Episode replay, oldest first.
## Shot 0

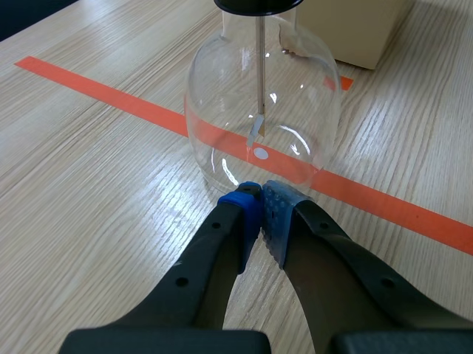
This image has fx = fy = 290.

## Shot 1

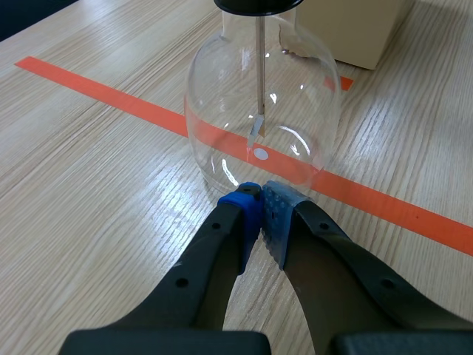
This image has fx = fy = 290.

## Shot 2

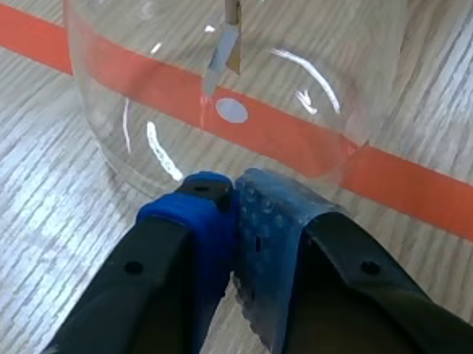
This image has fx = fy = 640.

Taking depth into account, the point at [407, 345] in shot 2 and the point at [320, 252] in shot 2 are 2.7 centimeters apart.
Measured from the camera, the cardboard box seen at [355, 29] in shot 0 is 25.4 centimeters away.
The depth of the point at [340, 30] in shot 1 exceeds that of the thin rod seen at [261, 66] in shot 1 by 13.0 centimeters.
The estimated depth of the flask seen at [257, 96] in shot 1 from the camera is 14.3 centimeters.
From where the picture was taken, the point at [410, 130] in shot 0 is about 22.9 centimeters away.
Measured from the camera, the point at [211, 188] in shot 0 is 20.7 centimeters away.
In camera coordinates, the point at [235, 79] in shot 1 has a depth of 14.0 centimeters.
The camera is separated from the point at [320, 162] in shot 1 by 21.5 centimeters.
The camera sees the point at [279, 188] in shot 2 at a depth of 13.6 centimeters.
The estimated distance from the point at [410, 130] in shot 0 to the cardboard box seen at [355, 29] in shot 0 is 10.3 centimeters.
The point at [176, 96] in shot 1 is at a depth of 27.0 centimeters.
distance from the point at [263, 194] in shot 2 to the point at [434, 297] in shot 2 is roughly 7.7 centimeters
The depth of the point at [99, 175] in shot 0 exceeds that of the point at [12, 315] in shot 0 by 5.6 centimeters.
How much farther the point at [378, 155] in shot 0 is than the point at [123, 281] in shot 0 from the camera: 4.4 centimeters.
